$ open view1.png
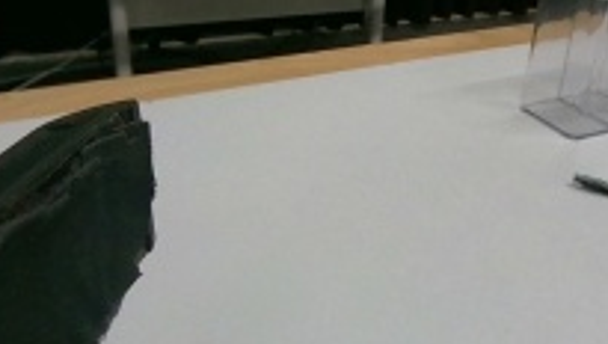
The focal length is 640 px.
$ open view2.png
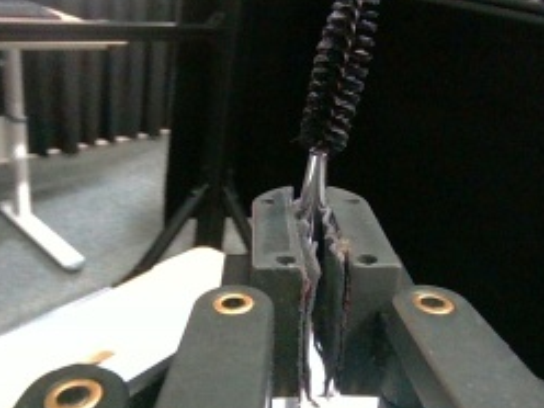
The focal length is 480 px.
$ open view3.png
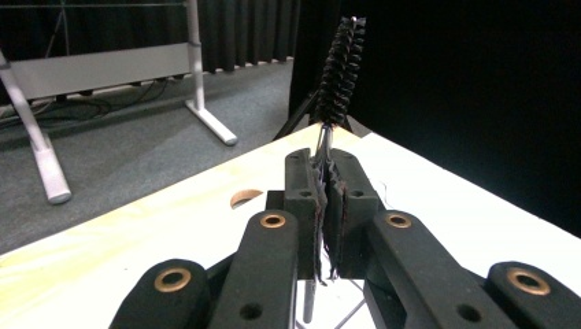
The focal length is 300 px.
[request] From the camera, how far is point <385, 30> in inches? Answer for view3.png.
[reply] 42.2
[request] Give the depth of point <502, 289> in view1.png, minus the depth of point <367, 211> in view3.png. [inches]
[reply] 8.3
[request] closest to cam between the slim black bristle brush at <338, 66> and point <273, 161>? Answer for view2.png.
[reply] slim black bristle brush at <338, 66>
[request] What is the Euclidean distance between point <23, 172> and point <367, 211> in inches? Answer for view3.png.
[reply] 63.2
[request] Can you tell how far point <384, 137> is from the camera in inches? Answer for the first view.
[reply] 16.3
